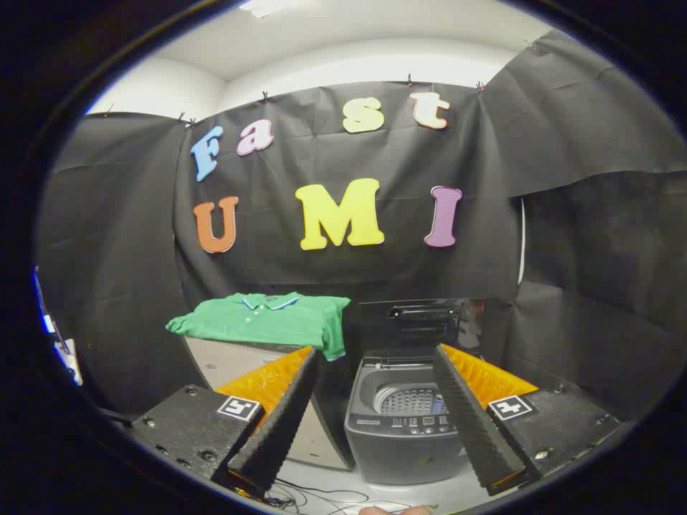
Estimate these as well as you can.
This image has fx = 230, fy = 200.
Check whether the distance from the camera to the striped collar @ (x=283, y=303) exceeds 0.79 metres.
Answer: No.
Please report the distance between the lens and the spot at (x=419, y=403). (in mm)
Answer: Roughly 476 millimetres from the viewpoint.
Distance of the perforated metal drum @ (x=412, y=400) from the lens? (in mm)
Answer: 498 millimetres from the camera.
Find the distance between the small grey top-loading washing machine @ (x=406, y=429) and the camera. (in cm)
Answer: Maybe 33.7 centimetres.
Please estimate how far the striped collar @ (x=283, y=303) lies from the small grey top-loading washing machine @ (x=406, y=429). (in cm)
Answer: Somewhere around 48.0 centimetres.
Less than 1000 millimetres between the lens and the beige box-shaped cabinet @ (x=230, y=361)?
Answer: Yes.
